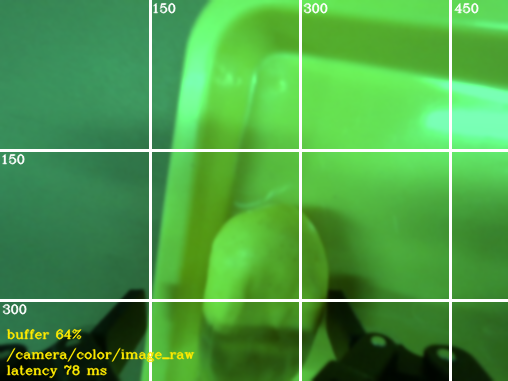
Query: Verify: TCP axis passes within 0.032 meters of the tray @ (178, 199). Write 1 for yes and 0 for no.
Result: 0
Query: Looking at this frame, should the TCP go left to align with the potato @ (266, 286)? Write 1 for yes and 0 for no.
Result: 0
